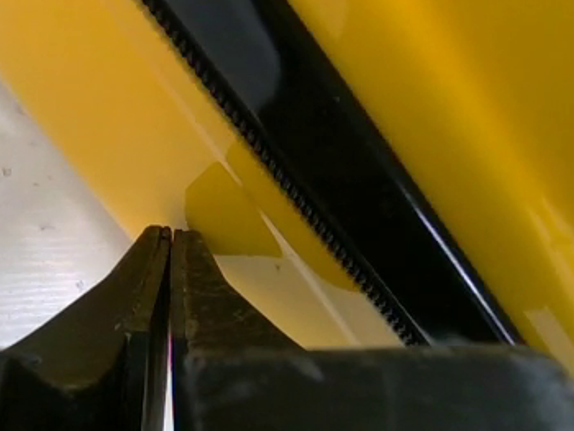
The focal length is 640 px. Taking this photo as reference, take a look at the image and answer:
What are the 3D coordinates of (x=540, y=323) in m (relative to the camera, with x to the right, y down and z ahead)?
(0.043, 0.018, 0.119)

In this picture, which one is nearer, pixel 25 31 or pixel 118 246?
pixel 25 31

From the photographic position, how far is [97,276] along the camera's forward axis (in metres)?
0.20

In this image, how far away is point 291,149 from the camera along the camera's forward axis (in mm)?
113

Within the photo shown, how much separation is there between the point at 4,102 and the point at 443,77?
0.14 m

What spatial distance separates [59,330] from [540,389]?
0.07 metres

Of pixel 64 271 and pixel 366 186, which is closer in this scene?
pixel 366 186

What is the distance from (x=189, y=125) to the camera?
123 millimetres

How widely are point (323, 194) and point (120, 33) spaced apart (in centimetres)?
4.9

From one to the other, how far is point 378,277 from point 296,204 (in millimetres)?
20

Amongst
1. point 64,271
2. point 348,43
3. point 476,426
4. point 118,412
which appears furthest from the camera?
point 64,271

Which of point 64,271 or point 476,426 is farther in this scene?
point 64,271

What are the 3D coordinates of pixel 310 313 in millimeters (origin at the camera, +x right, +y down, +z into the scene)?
(4, 20, 135)

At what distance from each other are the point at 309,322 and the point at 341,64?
56 mm

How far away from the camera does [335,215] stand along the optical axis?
0.381 feet

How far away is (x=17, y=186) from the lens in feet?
0.60

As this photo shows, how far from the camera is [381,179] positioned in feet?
0.36

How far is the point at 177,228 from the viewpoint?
5.79 inches

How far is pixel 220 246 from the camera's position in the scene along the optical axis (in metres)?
0.14

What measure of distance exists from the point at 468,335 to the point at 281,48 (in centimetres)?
5.9

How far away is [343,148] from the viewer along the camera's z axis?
0.361ft

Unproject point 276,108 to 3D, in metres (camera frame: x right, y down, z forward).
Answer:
(-0.002, -0.018, 0.110)

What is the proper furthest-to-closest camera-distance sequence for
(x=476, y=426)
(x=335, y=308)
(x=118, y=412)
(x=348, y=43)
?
(x=335, y=308) → (x=348, y=43) → (x=118, y=412) → (x=476, y=426)
